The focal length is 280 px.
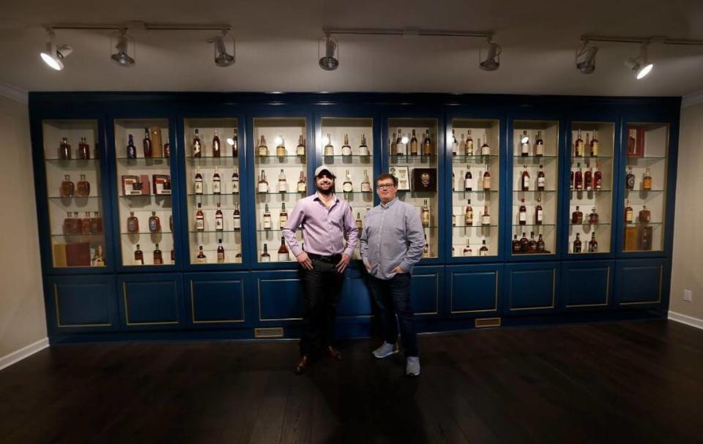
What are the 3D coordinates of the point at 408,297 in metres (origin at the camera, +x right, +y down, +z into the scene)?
(0.46, 0.61, 2.29)

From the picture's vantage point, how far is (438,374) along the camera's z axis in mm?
2279

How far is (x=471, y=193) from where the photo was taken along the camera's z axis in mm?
3244

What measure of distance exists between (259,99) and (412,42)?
1.57 m

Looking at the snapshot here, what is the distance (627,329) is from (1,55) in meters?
6.07

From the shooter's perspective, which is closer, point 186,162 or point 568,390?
point 568,390

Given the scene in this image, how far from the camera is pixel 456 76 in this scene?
8.41ft

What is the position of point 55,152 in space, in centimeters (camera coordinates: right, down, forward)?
(-300, -71, 289)

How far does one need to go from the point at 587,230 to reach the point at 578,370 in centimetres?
179

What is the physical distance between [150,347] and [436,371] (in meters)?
2.71

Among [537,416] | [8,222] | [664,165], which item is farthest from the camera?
[664,165]

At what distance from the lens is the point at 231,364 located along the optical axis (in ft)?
8.17

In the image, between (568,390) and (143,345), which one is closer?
(568,390)

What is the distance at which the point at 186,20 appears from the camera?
5.82ft

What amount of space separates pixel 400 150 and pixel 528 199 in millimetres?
1606

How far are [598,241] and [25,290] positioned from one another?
19.7 ft

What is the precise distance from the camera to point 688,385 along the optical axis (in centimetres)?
210

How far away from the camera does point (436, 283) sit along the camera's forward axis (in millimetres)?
3010

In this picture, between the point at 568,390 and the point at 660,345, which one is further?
the point at 660,345

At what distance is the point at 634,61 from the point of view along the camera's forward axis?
2.09 meters

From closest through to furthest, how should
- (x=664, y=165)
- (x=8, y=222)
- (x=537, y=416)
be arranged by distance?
(x=537, y=416), (x=8, y=222), (x=664, y=165)

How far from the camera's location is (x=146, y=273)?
286 cm

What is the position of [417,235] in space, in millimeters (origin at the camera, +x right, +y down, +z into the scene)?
(521, 105, 2264)
